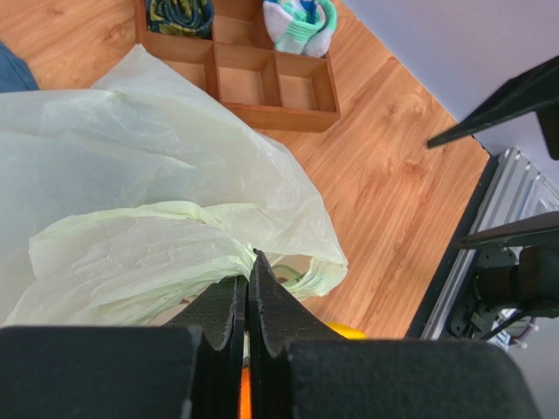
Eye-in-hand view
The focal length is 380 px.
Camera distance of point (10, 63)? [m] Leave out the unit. 0.377
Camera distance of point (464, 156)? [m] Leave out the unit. 0.689
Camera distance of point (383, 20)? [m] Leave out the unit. 0.677
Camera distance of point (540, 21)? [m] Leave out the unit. 0.583
